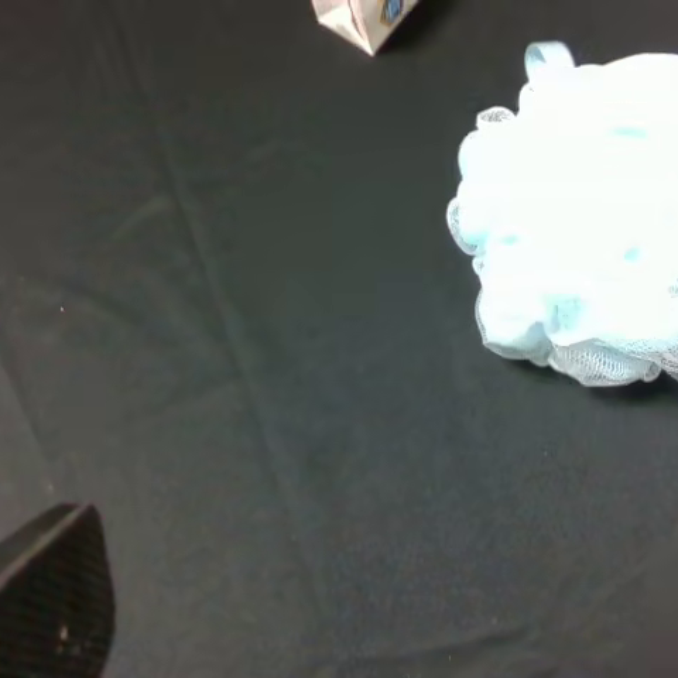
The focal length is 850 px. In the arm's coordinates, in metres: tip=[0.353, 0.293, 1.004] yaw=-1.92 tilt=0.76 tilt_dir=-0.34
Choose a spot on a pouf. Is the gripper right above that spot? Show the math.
Pouf: pixel (617, 221)
Going straight down, the gripper lands at: (442, 627)
Gap right in the picture ~ 0.068 m
Gap up in the picture ~ 0.144 m
Picture right, in the arm's axes = (cos(yaw), sin(yaw)) = (cos(-1.92), sin(-1.92)) = (-0.342, -0.940)
Picture up, in the arm's axes = (-sin(yaw), cos(yaw)) = (0.940, -0.342)
Move = gap right * picture right + gap up * picture up = 0.068 * (-0.342, -0.940) + 0.144 * (0.940, -0.342) = (0.112, -0.113) m
New position = tip + move = (0.353, 0.293) + (0.112, -0.113) = (0.465, 0.180) m
Distance to move = sqrt(0.112**2 + (-0.113)**2) = 0.159 m
Lined up (within 0.02 m)? 0.159 >= 0.02, so no
